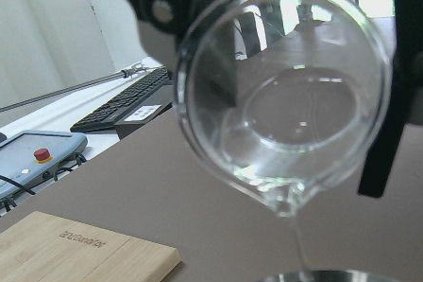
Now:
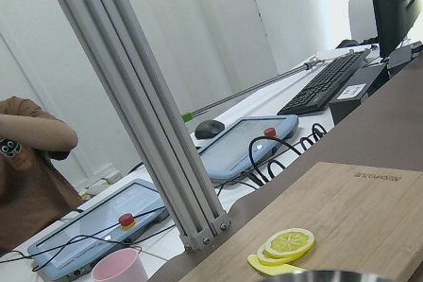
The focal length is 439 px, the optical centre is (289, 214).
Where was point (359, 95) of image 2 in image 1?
[147, 118]
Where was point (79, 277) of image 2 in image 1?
out of view
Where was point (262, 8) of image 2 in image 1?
[97, 1]
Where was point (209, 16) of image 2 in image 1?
[34, 1]
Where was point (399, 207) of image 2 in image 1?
out of view
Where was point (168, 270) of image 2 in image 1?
out of view
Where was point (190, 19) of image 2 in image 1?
[10, 2]
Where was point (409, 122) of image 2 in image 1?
[163, 163]
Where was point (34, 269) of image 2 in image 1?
out of view
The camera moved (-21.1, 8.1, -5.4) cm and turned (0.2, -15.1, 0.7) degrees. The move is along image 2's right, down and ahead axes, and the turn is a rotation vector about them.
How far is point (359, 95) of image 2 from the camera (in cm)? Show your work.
Same point in image 1: (147, 118)
Lens distortion: small
With the camera's turn undone = (147, 118) rotated by (-0.2, 15.1, -0.7) degrees = (266, 125)
Parallax in x = 266 - 359 = -93 px
Pixels from centre = 266 - 289 = -23 px
Depth = (focal length * move right - pixels from centre * move ahead) / parallax = (439 * (-21.1) - (-23) * (-5.4)) / (-93) = (-9262.9 - 124.2) / (-93) = -9387.1 / (-93) = 100.9 cm
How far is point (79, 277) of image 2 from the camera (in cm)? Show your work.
Same point in image 1: out of view, so can't triangulate
Estimated depth: about 84.3 cm
